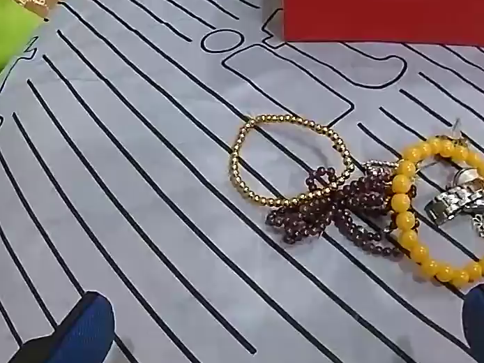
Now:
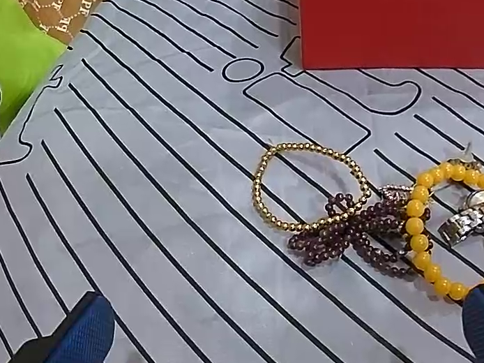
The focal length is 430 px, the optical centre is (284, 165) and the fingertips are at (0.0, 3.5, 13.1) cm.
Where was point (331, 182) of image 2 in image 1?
[312, 155]
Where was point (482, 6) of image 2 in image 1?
out of view
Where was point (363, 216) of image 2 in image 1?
[345, 192]
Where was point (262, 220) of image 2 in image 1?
[239, 196]
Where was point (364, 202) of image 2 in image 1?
[347, 177]
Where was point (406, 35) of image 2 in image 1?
[392, 9]
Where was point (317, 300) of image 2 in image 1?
[296, 280]
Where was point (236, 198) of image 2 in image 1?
[212, 172]
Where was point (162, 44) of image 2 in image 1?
[141, 15]
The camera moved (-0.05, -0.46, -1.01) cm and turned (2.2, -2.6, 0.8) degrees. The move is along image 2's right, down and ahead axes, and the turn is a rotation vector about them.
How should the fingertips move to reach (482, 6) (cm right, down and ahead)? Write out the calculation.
Match in image 1: out of view, so can't triangulate
Estimated depth ≈ 22.1 cm
Right of the camera ≈ 11.7 cm
Down from the camera ≈ -9.3 cm
Offset = (right, down, depth) − fingertips = (11.7, -9.3, 22.1) − (0.0, 3.5, 13.1) = (11.7, -12.8, 9.0) cm
Is that point where the fingertips would close? no
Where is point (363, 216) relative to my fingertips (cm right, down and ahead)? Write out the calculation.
Match in image 1: (345, 192)
Lens distortion: small
Without the rotation = (345, 192) rotated by (-2.2, 2.6, -0.8) degrees = (366, 208)
Parallax in y = 208 − 216 = -8 px, too small to triangulate
Estimated depth ≈ 18.6 cm
Right of the camera = (x − centre x) × depth ÷ focal length = (363 − 284) × 18.6 ÷ 430 = 3.4 cm
Down from the camera = (y − centre y) × depth ÷ focal length = (216 − 165) × 18.6 ÷ 430 = 2.2 cm
Offset = (right, down, depth) − fingertips = (3.4, 2.2, 18.6) − (0.0, 3.5, 13.1) = (3.4, -1.3, 5.5) cm
Is that point where the fingertips would close? no
